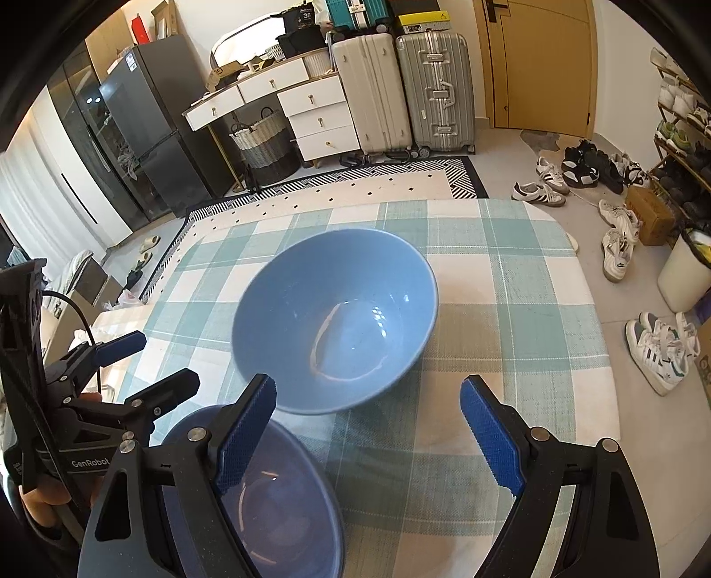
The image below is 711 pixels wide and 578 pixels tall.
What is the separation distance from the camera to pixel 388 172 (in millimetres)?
1406

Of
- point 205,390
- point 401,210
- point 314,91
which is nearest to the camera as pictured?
point 205,390

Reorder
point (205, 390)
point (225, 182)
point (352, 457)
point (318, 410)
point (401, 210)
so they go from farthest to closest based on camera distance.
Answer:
1. point (225, 182)
2. point (401, 210)
3. point (205, 390)
4. point (352, 457)
5. point (318, 410)

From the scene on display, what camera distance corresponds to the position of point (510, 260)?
0.311 metres

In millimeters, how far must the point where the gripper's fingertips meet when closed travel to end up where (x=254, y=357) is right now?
134

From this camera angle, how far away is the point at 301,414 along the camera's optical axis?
16.7cm

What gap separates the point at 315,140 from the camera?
1.435m

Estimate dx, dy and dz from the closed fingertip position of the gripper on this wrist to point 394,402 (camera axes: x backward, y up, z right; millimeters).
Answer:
(-119, -55, 26)

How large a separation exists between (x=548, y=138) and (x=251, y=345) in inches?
91.62

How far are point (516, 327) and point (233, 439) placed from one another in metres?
0.278

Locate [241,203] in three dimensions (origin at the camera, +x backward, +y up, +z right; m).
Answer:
(-1.616, 0.697, -0.850)

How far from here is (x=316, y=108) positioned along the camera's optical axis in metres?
1.242

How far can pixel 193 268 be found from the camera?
0.464 metres

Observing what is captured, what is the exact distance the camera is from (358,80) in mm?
1076

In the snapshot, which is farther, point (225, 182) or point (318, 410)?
point (225, 182)

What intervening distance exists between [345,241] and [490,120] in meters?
2.130

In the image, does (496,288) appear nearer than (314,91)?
Yes

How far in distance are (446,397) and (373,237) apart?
6.59 inches

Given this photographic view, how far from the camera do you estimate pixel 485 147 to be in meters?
1.421

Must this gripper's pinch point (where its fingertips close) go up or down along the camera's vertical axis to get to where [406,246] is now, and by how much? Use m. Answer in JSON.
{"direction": "up", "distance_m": 0.089}

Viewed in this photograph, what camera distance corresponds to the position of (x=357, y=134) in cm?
138.4

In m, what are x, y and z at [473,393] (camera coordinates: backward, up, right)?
(-0.098, -0.034, 0.042)

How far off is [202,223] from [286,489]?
196.3cm

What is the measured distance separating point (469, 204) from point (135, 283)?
7.222ft

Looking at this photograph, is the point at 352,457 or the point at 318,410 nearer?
the point at 318,410

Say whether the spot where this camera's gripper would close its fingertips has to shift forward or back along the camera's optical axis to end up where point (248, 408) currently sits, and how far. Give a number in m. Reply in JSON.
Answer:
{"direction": "back", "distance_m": 0.046}

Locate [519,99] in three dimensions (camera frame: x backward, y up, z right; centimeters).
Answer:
(-135.7, 155.6, 115.1)
